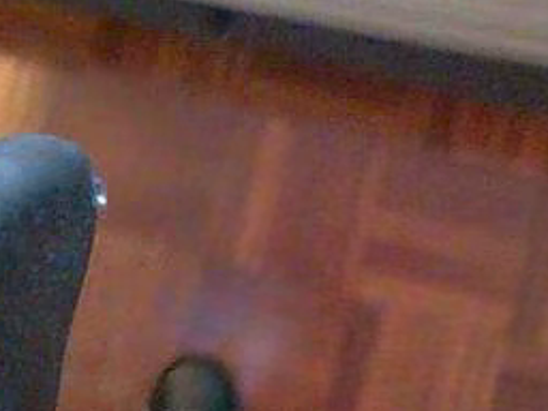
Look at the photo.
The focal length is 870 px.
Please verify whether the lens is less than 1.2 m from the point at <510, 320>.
yes
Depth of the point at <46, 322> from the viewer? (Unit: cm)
8.5 cm
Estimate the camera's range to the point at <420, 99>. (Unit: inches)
27.4 in
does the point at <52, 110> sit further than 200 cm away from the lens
no
